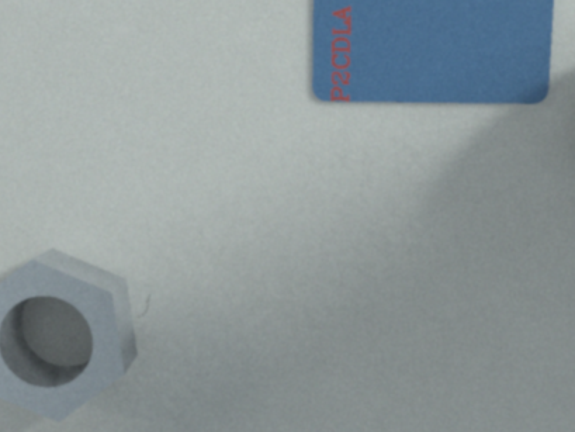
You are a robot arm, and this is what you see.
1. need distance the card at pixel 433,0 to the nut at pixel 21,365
Straight line: 0.124 meters.
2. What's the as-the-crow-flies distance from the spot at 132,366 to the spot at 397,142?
Best guess: 0.082 meters.
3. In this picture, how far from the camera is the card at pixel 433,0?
Its depth is about 0.203 meters.
